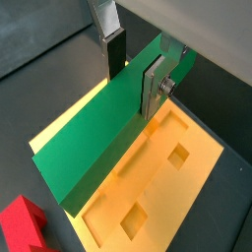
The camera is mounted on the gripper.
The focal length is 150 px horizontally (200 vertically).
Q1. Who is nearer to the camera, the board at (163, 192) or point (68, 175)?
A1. Point (68, 175)

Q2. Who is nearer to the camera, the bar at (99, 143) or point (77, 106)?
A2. The bar at (99, 143)

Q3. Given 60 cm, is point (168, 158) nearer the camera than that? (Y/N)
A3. Y

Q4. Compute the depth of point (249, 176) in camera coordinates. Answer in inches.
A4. About 11 in

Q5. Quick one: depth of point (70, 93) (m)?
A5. About 0.37 m

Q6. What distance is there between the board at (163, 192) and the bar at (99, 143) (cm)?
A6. About 14 cm

